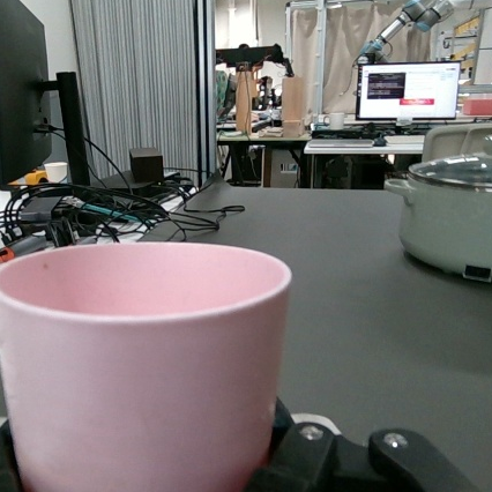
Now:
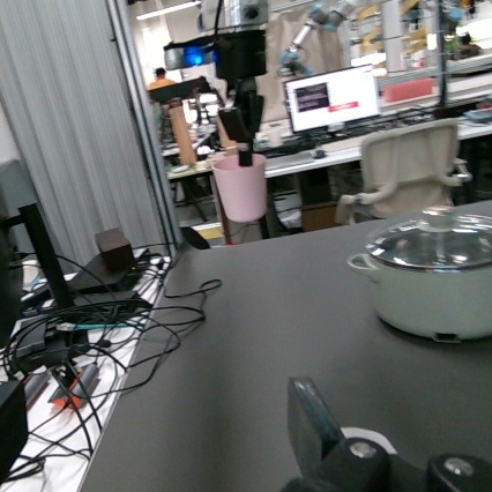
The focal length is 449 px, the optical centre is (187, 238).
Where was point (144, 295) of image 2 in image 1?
[164, 204]
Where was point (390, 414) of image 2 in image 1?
[393, 320]
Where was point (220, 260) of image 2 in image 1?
[250, 195]
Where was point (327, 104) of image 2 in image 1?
[400, 96]
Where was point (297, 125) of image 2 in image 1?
[363, 112]
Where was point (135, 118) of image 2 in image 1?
[197, 32]
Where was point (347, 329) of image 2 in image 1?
[366, 257]
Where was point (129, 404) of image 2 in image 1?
hidden
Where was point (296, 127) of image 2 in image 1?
[361, 114]
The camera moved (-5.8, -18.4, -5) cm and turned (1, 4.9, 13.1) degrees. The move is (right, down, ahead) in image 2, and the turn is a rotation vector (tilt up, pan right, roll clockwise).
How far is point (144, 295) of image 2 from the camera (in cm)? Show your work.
Same point in image 1: (164, 204)
Lens distortion: small
With the camera's turn undone = (164, 204) rotated by (-1, -4.9, -13.1) degrees = (119, 222)
Shift in y = 222 - 295 = -73 px
Pixels from centre = 222 - 238 = -16 px
Depth = (focal length * move down - pixels from centre * move ahead) / shift = (449 * (-18.4) - (-16) * (-5)) / (-73) = (-8261.6 - 80) / (-73) = -8341.6 / (-73) = 114.3 cm
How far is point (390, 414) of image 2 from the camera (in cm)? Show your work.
Same point in image 1: (393, 320)
Lens distortion: small
With the camera's turn undone = (393, 320) rotated by (-1, -4.9, -13.1) degrees = (362, 282)
Shift in y = 282 - 414 = -132 px
Pixels from centre = 282 - 238 = 44 px
Depth = (focal length * move down - pixels from centre * move ahead) / shift = (449 * (-18.4) - 44 * (-5)) / (-132) = (-8261.6 - (-220)) / (-132) = -8041.6 / (-132) = 60.9 cm
